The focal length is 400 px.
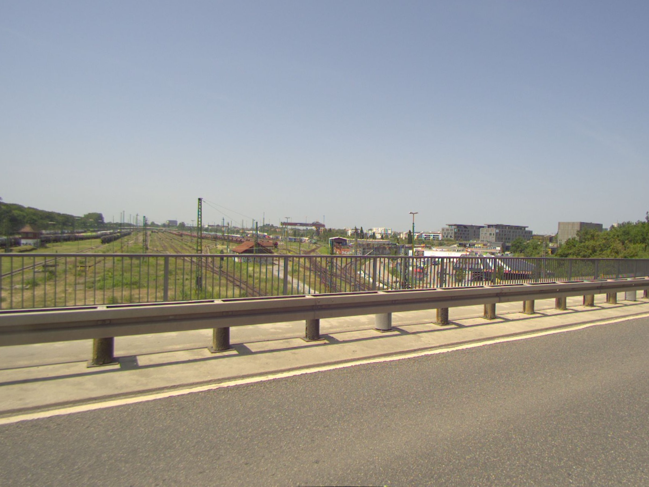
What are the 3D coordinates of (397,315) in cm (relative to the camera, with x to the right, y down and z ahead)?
(139, 130, 746)

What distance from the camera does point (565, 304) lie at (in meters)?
9.45

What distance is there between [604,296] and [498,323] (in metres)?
5.62

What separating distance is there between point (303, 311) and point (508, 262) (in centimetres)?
943

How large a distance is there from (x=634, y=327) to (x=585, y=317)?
2.85ft

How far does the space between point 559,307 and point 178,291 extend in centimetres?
5587

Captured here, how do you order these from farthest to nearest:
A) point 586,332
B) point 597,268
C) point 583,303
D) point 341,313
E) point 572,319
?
point 597,268, point 583,303, point 572,319, point 586,332, point 341,313

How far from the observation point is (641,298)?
11111 mm

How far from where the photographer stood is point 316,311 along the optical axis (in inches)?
218

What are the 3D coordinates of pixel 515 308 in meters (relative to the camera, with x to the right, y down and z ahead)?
(4.21, 1.38, 8.57)

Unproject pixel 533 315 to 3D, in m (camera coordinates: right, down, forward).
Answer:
(4.33, 1.44, 8.03)

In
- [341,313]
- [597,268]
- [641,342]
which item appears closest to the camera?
[341,313]

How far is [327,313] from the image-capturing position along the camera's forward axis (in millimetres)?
5676

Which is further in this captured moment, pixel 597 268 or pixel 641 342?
pixel 597 268

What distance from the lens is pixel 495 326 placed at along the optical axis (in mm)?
7005

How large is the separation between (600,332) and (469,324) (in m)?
2.40

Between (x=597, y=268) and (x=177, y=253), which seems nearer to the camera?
(x=177, y=253)

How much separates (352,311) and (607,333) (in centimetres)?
484

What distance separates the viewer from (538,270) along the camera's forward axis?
13.6m

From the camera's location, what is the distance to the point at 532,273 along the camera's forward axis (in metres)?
13.4

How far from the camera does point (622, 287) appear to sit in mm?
10368

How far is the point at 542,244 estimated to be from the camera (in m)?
36.3

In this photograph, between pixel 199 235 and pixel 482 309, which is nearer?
pixel 482 309
